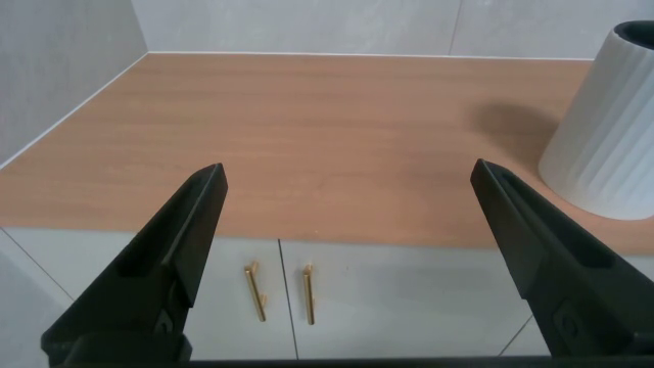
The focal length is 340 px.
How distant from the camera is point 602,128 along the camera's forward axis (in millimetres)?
393

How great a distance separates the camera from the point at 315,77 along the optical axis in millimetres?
766

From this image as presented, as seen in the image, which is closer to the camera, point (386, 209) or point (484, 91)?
point (386, 209)

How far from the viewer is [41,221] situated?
433 mm

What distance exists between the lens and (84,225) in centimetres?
42.9

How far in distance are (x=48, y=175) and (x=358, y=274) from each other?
488 mm

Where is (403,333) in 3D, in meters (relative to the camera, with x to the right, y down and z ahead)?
(0.148, 0.283, 0.643)

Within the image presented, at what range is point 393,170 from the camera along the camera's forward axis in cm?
50.8

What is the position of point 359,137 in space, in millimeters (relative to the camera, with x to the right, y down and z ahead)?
(56, -86, 576)

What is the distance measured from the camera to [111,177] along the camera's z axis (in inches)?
19.43

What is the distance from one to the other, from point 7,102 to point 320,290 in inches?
22.99

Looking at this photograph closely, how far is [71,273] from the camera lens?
521 millimetres

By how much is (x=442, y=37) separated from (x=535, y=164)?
0.46m

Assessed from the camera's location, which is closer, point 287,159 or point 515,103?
point 287,159

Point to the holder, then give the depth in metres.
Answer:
(608,122), 0.385 metres

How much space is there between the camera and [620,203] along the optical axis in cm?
42.3

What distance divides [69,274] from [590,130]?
770mm

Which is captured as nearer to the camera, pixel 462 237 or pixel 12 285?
pixel 462 237
